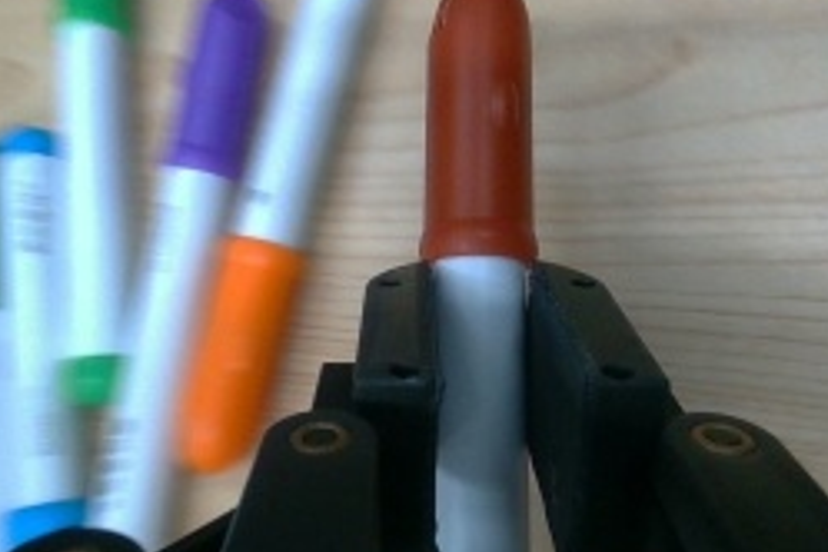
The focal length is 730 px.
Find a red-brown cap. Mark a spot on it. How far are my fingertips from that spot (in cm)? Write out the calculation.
Where the fingertips would meet: at (464, 337), depth: about 11.2 cm
Red-brown cap: at (477, 114), depth: about 10.4 cm
Forward = object depth - fingertip depth = 10.4 - 11.2 = -0.8 cm
Right of the fingertips: about 0.1 cm
Down from the fingertips: about -3.3 cm
Total distance = sqrt(forward^2 + right^2 + down^2) = sqrt((-0.8)^2 + 0.1^2 + (-3.3)^2) = 3.4 cm
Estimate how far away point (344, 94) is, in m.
0.165
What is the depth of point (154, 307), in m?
0.153
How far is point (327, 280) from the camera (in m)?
0.157
